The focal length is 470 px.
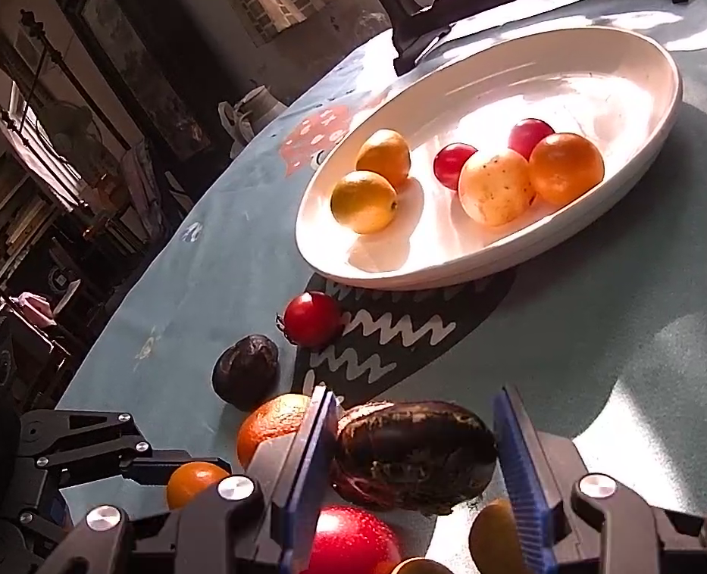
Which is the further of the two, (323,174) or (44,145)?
(44,145)

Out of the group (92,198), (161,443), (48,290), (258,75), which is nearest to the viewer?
(161,443)

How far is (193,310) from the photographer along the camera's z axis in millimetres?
406

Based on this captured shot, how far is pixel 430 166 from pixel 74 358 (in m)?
3.44

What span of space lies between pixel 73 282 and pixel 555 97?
432.9 centimetres

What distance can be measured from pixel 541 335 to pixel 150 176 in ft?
6.85

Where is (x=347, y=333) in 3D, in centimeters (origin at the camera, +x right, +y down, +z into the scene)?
(-0.3, 2.5, 25.3)

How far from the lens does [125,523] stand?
2.78 inches

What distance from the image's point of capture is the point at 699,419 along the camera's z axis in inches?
4.28

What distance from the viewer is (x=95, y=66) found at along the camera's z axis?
1714mm

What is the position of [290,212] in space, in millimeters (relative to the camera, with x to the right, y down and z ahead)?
(-58, -67, 416)

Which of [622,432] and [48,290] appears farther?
[48,290]

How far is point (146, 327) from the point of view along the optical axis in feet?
1.50

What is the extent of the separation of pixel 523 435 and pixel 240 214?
438mm

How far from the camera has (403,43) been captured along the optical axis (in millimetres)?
538

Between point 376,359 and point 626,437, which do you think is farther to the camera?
point 376,359

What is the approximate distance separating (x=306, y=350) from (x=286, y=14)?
1184mm

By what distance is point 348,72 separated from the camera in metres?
0.69

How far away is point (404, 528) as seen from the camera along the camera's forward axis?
0.505 feet

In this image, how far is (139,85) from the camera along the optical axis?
1675 mm

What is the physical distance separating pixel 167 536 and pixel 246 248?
360 millimetres

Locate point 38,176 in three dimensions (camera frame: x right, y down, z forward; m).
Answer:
(-2.932, -0.971, 3.480)

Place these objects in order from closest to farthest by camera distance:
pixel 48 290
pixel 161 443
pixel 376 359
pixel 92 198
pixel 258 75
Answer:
1. pixel 376 359
2. pixel 161 443
3. pixel 258 75
4. pixel 92 198
5. pixel 48 290
